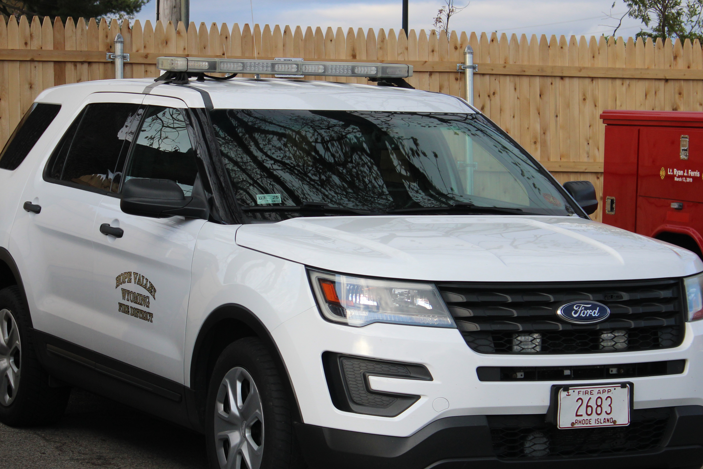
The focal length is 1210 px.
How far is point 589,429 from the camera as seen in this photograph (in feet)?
15.5

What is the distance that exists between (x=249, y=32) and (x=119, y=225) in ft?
20.6

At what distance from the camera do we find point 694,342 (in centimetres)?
498

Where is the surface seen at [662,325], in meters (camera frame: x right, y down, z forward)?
(1.26, 0.37, 4.92)

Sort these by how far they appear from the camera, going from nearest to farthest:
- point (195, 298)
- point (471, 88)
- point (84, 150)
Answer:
point (195, 298)
point (84, 150)
point (471, 88)

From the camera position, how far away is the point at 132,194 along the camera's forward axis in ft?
17.7

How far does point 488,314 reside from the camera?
4.63 metres

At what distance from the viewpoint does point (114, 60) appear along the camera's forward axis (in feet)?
37.4

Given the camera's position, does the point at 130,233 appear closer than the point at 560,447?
No

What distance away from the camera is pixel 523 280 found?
466 centimetres

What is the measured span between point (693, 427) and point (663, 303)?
1.70 feet

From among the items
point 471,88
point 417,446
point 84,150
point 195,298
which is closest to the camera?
point 417,446

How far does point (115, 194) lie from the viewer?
6167 millimetres

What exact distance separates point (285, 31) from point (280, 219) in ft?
22.9

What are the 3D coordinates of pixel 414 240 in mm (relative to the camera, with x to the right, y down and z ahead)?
(259, 26, 4968)

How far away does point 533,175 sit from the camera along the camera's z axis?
6320 millimetres

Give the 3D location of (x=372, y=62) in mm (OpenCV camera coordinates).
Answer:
(184, -1485, 10500)

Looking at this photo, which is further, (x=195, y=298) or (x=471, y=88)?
(x=471, y=88)

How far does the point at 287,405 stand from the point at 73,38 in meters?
7.40

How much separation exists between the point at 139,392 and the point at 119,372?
0.62 feet

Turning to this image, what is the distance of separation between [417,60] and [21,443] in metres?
6.96

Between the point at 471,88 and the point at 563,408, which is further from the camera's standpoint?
the point at 471,88

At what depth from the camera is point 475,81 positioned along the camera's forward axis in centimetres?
1262
